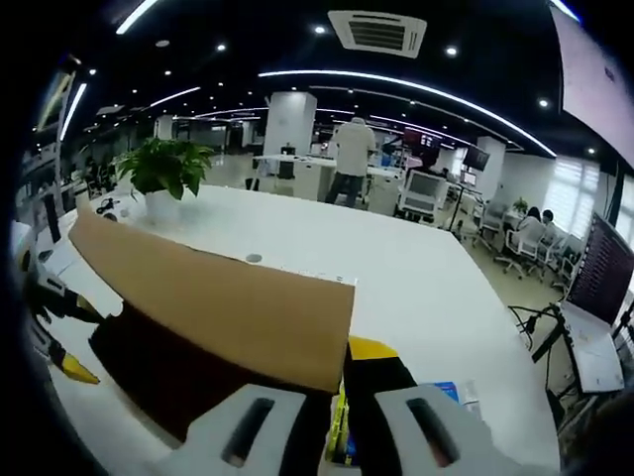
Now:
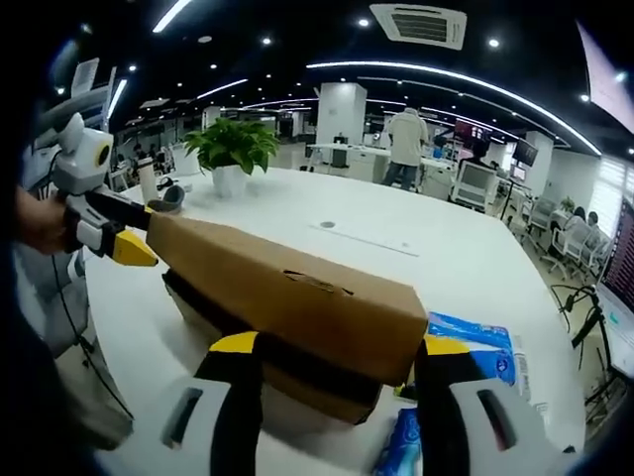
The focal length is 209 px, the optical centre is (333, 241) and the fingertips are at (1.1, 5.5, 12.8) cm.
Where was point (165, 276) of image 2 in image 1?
[91, 342]
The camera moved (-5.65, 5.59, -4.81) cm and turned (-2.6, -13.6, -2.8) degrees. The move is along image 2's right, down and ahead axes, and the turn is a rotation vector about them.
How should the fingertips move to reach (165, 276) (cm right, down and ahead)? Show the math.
In image 1: (91, 342)
Lens distortion: too large to triangulate
Depth ≈ 20.7 cm
Right of the camera ≈ -22.1 cm
Down from the camera ≈ 4.5 cm
From the fingertips = (right, down, depth) - fingertips = (-22.1, 4.5, 20.7) - (1.1, 5.5, 12.8) = (-23.2, -1.0, 7.9) cm
Between the fingers? no
